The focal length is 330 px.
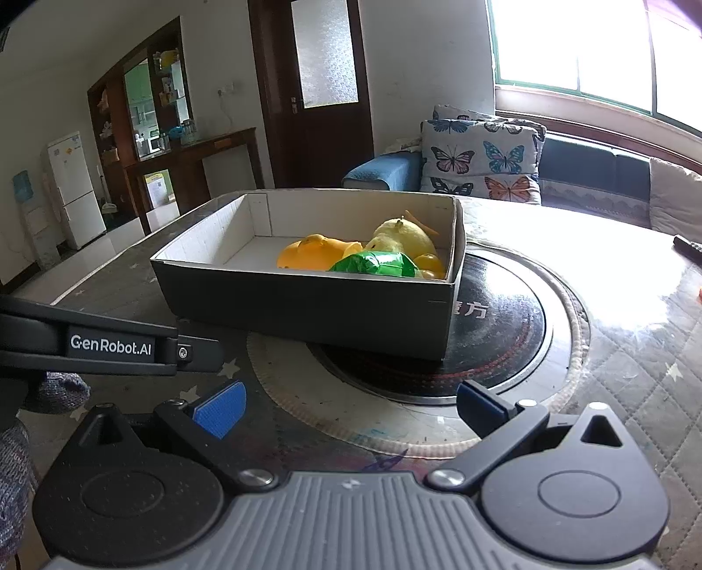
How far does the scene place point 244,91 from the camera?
2.057m

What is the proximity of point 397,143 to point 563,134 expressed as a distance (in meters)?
1.097

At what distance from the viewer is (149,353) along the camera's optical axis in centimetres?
10.1

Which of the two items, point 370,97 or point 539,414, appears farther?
point 370,97

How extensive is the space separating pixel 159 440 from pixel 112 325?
4.0cm

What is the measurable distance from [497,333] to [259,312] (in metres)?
0.201

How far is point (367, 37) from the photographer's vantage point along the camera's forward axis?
152.6 centimetres

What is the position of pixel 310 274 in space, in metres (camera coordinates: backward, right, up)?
(-0.223, -0.028, 0.021)

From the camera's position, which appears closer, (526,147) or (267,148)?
(526,147)

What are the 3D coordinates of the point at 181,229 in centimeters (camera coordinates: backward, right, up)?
(-58.2, -33.9, 15.1)

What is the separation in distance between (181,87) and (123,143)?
4.807 ft

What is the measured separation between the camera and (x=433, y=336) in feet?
0.746

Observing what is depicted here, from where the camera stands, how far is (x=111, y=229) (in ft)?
10.770

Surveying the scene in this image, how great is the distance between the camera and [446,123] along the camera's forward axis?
55.47 inches

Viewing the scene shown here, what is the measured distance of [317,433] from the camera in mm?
197

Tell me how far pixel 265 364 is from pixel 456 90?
6.414 ft

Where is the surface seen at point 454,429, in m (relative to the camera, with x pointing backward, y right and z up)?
(-0.189, 0.066, -0.079)

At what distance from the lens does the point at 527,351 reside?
23.6 centimetres

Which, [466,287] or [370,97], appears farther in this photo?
[370,97]

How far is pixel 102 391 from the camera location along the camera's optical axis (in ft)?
0.765

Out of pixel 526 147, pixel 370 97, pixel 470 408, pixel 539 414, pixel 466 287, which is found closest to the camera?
pixel 539 414

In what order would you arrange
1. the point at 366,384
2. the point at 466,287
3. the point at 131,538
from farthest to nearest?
1. the point at 466,287
2. the point at 366,384
3. the point at 131,538

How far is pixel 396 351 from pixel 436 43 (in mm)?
2008
